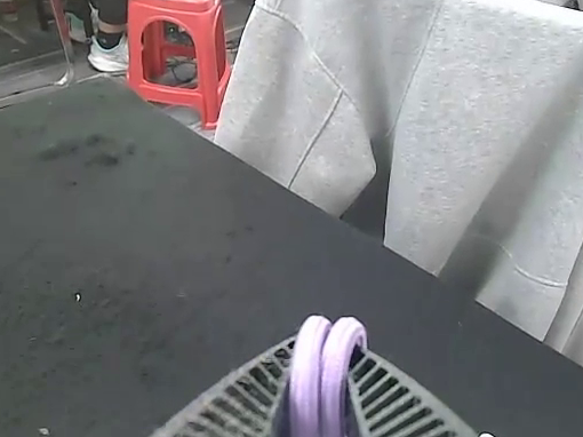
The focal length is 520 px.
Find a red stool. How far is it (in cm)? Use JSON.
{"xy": [196, 10], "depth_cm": 171.5}
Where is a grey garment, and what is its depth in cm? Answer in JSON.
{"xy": [511, 113], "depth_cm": 61.8}
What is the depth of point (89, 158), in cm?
60.4
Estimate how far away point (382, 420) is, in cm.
10.3
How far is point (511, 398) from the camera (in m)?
0.47
